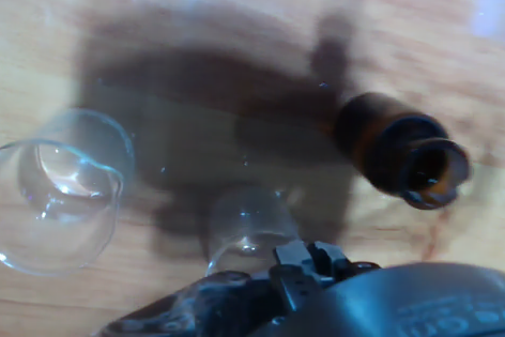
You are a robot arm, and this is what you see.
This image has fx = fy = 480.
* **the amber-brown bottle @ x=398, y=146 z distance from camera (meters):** 0.280
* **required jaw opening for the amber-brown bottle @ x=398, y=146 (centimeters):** 5.3
